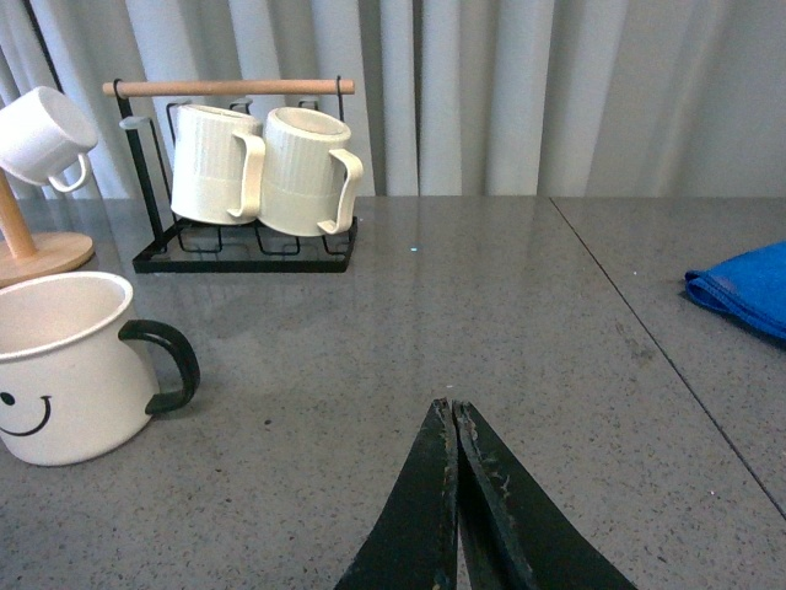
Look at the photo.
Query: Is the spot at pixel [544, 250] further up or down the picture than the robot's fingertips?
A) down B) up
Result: B
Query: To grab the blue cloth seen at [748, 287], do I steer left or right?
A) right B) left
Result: A
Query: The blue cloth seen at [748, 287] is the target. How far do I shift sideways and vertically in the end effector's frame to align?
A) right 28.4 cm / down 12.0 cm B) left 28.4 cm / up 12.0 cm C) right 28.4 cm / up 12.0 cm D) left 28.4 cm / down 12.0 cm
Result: A
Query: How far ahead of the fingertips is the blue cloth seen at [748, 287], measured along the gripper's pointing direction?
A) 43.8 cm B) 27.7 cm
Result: B
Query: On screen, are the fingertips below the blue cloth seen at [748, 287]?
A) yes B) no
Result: A
